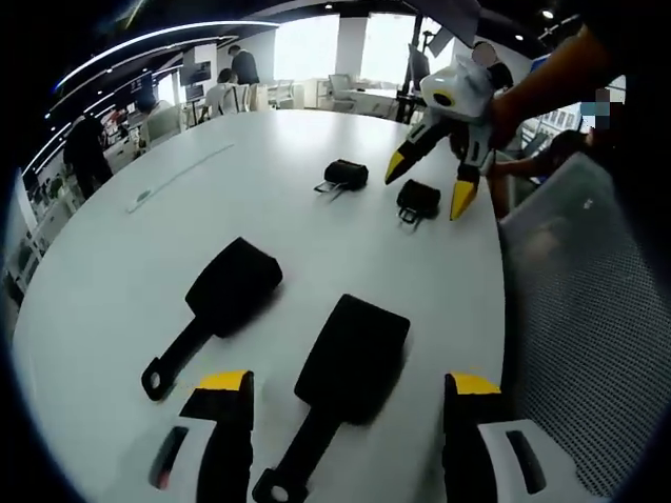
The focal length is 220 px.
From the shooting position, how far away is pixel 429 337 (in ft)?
0.490

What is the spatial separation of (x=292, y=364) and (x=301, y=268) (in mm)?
85

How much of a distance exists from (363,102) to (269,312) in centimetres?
248.9

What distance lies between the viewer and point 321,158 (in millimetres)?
364

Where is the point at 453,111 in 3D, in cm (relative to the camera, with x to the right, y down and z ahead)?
(13.3, -16.8, 19.6)

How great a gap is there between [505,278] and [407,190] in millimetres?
165

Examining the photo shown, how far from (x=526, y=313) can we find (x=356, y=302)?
17.9cm

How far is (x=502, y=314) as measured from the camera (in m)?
0.160

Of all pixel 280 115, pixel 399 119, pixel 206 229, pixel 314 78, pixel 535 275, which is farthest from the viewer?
pixel 314 78

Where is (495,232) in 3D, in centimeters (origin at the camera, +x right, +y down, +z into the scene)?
(21.6, -3.1, 24.6)

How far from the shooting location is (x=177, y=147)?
50.7 cm

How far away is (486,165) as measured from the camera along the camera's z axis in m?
0.206

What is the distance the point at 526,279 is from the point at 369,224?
0.626ft

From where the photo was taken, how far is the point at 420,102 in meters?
0.720

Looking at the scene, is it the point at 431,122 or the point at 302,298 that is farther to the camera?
the point at 431,122

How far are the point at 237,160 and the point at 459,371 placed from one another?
0.453 metres

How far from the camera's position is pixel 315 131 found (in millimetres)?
501

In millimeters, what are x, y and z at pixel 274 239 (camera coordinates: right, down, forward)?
(-61, -13, 219)

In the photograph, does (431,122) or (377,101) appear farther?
(377,101)

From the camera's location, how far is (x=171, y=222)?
9.56 inches

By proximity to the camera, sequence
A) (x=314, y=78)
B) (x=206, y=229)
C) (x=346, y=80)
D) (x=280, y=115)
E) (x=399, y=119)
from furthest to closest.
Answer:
(x=314, y=78) → (x=346, y=80) → (x=399, y=119) → (x=280, y=115) → (x=206, y=229)

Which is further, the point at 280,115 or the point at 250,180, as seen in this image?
the point at 280,115

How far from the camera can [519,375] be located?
12.1 centimetres
